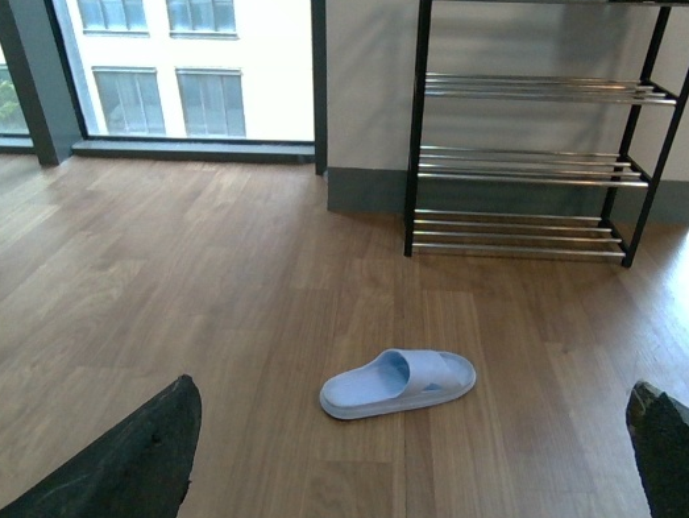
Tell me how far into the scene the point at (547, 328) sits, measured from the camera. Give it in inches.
36 inches
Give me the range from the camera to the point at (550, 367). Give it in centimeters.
84 centimeters
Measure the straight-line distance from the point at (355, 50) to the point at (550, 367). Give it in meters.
0.78 meters
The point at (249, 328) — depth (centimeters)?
94 centimeters
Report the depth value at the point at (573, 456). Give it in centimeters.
68 centimeters
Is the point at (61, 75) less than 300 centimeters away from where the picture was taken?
yes
